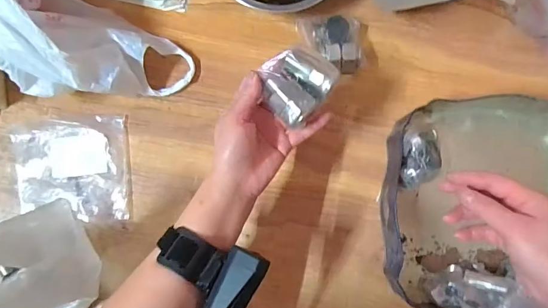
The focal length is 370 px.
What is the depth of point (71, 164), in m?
0.470
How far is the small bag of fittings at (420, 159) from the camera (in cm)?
44.6
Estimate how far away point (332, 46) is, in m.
0.450
